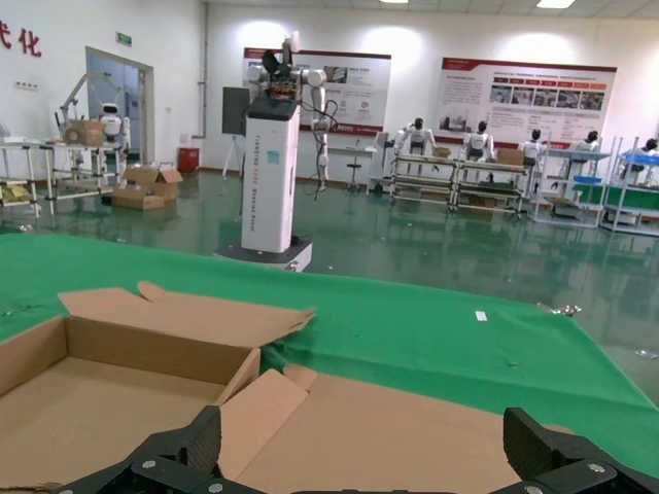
> the camera and the spot at pixel <579, 129> more than 300 centimetres apart? Write 1 for yes and 0 for no.
1
> Give the depth of the spot at pixel <200, 191> relative to the camera. Roughly is fine. Don't use digits.
five hundred eighty centimetres
> Ranking the spot at pixel <248, 331> and the spot at pixel <548, 112> by distance from the camera, which comes out farther?
the spot at pixel <548, 112>
